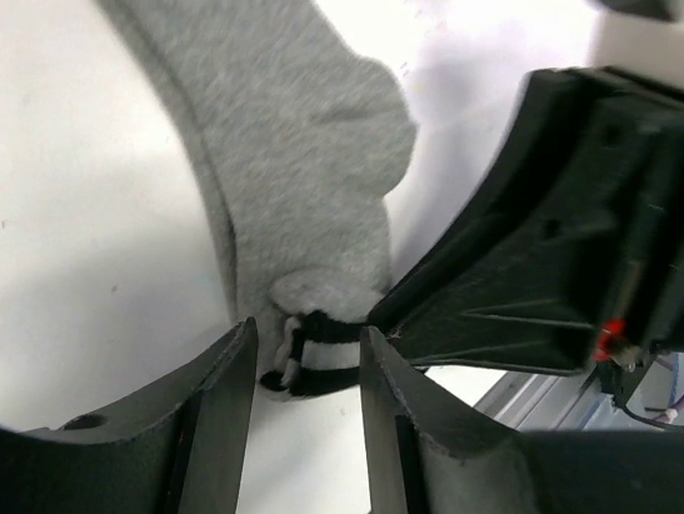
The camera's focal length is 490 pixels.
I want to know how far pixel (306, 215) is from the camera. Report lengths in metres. Its depth is about 0.199 metres.
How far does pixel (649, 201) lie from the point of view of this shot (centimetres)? Pixel (649, 201) sits about 15.3 centimetres away.
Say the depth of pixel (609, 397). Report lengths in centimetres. Estimated at 37.4 centimetres.
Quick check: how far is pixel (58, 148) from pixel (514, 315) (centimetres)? Around 16.4 centimetres.
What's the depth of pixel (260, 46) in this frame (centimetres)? Pixel (260, 46) sits about 18.7 centimetres away.
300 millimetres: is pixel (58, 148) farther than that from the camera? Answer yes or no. no
